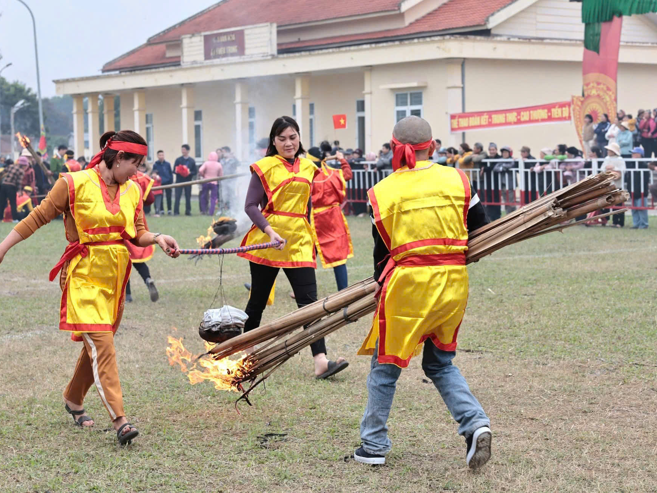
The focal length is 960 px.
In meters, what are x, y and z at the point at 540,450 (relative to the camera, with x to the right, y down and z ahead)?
(1.11, 1.07, 5.02)

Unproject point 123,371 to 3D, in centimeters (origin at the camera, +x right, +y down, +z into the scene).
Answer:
(-149, 91, 706)

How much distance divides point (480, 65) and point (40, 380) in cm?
2376

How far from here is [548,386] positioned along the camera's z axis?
21.1 feet

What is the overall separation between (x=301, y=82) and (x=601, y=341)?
26528 millimetres

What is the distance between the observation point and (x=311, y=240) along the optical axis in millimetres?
6981

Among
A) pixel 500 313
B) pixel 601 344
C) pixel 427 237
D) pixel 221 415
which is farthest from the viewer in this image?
pixel 500 313

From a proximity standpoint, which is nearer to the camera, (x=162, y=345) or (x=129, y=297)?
(x=162, y=345)

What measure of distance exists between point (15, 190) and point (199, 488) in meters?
19.9

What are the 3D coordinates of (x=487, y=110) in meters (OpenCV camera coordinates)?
(4.82, -4.14, 29.13)

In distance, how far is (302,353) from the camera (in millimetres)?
7765

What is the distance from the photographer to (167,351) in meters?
5.98

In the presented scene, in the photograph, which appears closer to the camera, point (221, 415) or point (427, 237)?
point (427, 237)

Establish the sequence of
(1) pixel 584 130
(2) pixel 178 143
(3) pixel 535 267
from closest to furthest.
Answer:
(3) pixel 535 267 → (1) pixel 584 130 → (2) pixel 178 143

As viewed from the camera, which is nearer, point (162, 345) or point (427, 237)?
point (427, 237)

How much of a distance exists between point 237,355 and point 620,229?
41.0ft

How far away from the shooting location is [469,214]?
15.9ft

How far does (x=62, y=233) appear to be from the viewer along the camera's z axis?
1932 cm

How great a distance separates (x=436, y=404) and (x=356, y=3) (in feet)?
95.4

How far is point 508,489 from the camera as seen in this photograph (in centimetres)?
447

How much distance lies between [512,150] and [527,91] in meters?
2.69

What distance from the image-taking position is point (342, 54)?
3090 cm

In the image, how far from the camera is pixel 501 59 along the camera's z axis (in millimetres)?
28948
